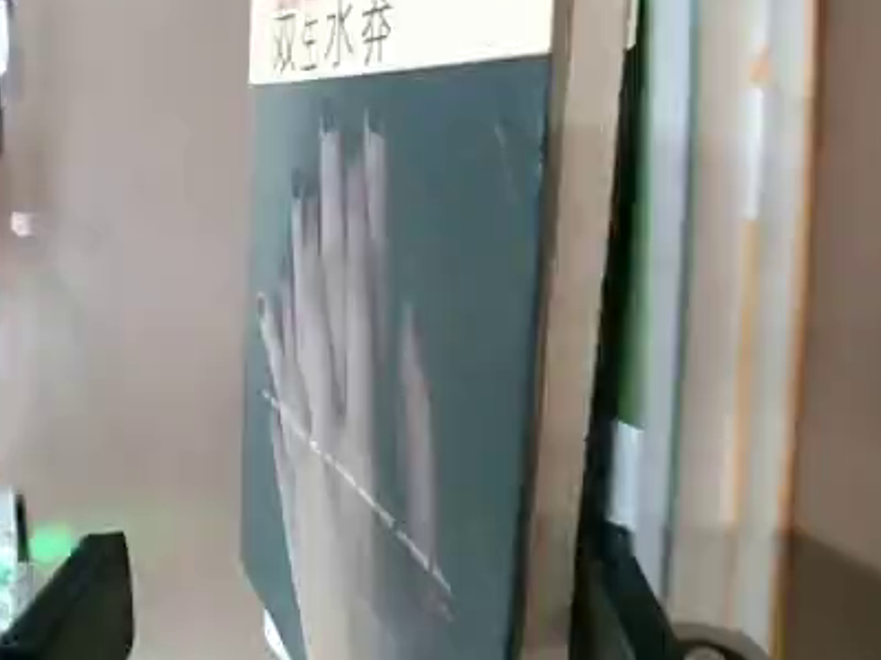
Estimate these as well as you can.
For pointing at the book at [407, 349], the required shift in the wrist image is up.
Depth-wise, along the approach, the book at [407, 349] lies in front of the fingers by 2.2 centimetres.
Laterally, the book at [407, 349] lies away from the gripper tips by 0.8 centimetres to the right.
